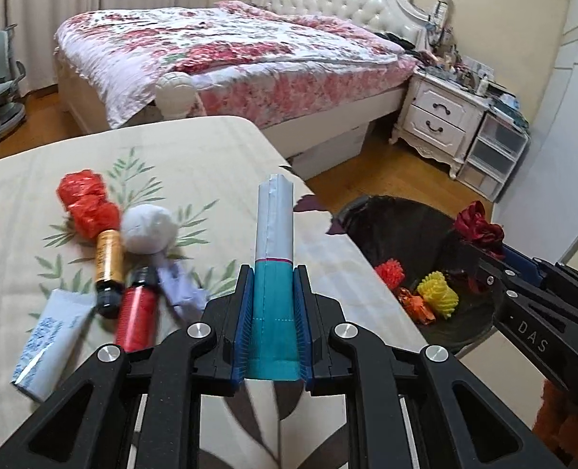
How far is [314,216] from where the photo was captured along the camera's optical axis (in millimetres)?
303

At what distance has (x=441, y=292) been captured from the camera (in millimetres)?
420

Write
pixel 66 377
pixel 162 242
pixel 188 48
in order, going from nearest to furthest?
pixel 66 377
pixel 162 242
pixel 188 48

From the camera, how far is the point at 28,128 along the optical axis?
1.414 m

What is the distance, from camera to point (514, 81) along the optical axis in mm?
1433

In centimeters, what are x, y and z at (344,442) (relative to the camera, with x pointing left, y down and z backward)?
(-3.7, 13.7, -15.4)

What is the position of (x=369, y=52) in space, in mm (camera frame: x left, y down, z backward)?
(-419, -904, -1242)

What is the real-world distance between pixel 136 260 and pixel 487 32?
94.86 inches

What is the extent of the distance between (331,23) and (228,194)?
1971 millimetres

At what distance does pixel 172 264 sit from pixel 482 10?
95.44 inches

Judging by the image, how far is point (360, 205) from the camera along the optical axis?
1.387ft

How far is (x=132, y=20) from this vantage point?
1.320m

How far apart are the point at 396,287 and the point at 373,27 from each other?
223.7 cm

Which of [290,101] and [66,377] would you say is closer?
[66,377]

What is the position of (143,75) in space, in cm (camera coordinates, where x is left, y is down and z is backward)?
(33.9, -36.3, -55.1)

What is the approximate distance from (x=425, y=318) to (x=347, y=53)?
3.728 feet

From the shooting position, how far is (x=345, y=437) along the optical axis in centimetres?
15.7

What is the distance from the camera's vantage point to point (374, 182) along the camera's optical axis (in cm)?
155.5

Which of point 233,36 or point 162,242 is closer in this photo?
point 162,242

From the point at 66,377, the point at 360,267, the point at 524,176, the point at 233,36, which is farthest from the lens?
the point at 524,176

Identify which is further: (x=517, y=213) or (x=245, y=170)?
(x=517, y=213)

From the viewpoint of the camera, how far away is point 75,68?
80.5 centimetres

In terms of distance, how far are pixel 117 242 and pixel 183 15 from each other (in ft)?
7.287
